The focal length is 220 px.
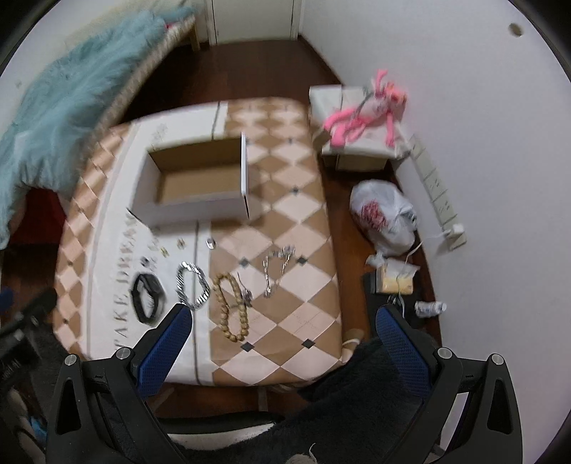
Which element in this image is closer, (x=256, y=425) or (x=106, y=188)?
(x=256, y=425)

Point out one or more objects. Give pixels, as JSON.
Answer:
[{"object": "wooden bead bracelet", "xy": [231, 309]}]

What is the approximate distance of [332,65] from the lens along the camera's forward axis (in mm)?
1148

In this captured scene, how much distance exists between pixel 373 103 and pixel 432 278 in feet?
2.345

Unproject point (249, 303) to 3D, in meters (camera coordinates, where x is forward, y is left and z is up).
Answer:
(0.295, 0.048, -0.084)

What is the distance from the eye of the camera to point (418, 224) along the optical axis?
74.2cm

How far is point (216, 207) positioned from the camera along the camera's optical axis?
0.976ft

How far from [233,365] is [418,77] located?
38.19 inches

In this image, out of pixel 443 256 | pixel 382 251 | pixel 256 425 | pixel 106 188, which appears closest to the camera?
pixel 256 425

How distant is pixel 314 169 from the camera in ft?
1.248

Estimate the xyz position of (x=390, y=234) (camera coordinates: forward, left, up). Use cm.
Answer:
(67.9, -35.9, 2.9)

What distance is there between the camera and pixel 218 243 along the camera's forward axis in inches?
12.72

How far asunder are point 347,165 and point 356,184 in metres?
0.122

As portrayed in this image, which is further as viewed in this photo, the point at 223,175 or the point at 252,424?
the point at 223,175

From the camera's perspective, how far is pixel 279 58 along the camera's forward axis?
135.4 centimetres

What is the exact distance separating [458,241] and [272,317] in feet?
2.059

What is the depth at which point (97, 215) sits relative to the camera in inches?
12.88

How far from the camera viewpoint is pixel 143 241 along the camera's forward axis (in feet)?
1.038
